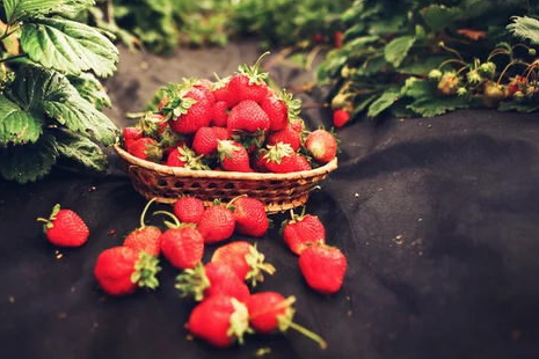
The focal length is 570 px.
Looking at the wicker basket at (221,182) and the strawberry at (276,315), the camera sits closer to the strawberry.
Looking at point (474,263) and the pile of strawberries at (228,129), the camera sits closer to point (474,263).
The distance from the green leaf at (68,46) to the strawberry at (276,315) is 320 mm.
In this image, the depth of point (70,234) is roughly 541 mm.
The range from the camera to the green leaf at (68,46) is 565 mm.
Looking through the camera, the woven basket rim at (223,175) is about 567 mm away.
